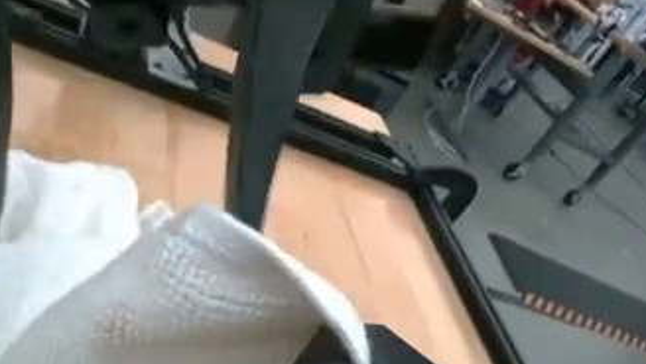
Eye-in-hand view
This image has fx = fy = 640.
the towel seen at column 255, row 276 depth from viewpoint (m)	0.11
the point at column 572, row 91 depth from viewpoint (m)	3.81
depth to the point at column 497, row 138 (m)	4.34
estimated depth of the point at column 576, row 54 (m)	3.81
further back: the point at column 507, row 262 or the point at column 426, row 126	point at column 426, row 126
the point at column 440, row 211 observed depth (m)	0.72
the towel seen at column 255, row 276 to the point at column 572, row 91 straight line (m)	4.01
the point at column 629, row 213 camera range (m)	4.58
